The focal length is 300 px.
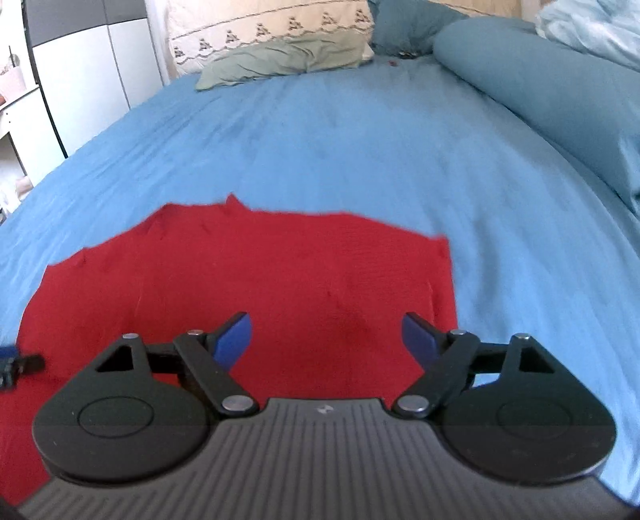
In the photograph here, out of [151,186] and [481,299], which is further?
[151,186]

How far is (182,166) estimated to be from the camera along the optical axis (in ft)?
1.36

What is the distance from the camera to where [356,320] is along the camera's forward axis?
0.19m

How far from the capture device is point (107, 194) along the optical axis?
389mm

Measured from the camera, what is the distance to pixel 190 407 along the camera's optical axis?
0.177 feet

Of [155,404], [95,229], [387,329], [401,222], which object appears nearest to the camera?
[155,404]

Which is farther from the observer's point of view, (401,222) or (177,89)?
(177,89)

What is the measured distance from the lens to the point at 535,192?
0.27 m

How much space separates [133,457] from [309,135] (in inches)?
17.94

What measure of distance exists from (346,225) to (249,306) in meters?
0.11

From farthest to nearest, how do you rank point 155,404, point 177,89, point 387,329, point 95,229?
point 177,89 > point 95,229 > point 387,329 > point 155,404

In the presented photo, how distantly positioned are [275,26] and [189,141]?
3.019 ft

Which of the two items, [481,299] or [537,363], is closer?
[537,363]

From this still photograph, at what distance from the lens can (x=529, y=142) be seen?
1.171ft

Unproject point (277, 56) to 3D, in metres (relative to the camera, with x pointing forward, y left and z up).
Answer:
(0.807, 0.156, 0.641)

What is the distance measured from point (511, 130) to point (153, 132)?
2.528 feet

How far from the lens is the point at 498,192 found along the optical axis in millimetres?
278

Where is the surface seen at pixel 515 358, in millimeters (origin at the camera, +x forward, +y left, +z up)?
(70, -55, -30)

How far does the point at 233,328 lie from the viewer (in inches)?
4.36

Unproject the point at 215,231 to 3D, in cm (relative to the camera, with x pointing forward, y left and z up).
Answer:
(27.4, 10.6, 2.2)

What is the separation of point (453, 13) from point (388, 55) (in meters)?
0.38

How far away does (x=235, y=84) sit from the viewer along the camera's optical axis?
0.86m

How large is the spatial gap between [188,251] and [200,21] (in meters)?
1.38
